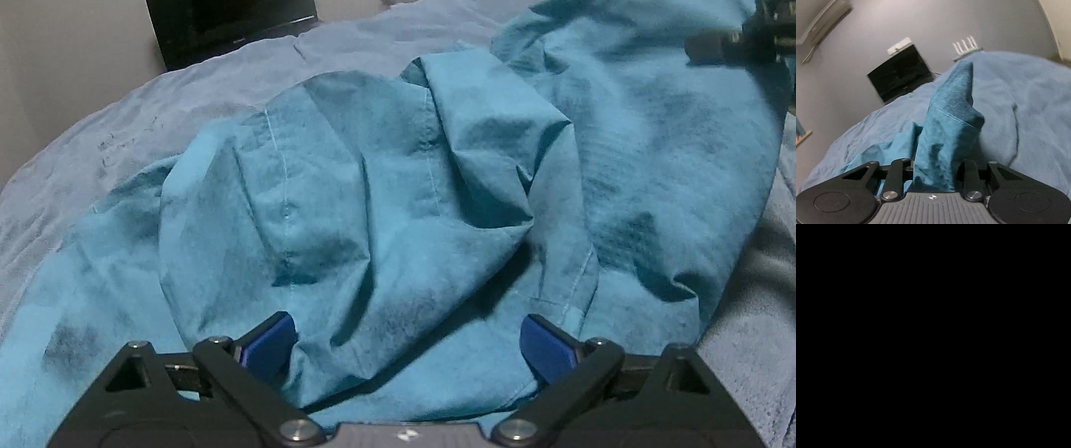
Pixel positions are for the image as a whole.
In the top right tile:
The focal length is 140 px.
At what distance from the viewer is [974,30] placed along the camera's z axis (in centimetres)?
172.5

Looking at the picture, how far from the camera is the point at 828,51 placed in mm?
1942

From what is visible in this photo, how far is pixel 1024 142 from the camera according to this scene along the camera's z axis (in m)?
0.249

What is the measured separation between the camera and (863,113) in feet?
7.439

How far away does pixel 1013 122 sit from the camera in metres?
0.308

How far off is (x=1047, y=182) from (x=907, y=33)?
7.188 feet

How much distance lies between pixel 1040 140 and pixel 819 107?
116.27 inches

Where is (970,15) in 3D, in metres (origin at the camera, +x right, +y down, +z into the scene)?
(0.522, -1.375, 1.648)

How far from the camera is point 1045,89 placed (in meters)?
0.306

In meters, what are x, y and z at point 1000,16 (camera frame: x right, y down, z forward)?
(0.949, -1.385, 1.557)

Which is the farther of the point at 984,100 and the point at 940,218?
the point at 984,100

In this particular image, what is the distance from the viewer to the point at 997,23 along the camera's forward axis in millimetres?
1613

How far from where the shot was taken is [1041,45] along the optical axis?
1.567 metres

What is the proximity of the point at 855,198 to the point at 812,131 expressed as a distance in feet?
8.378

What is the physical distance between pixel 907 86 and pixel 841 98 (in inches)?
51.20

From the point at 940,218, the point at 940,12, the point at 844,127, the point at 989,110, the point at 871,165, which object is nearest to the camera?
the point at 940,218

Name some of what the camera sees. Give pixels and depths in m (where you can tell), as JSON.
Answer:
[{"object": "garment", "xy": [947, 123]}, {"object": "blue blanket", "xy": [1027, 104], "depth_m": 0.323}, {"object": "air conditioner", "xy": [825, 20]}]

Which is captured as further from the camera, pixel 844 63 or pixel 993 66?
pixel 844 63
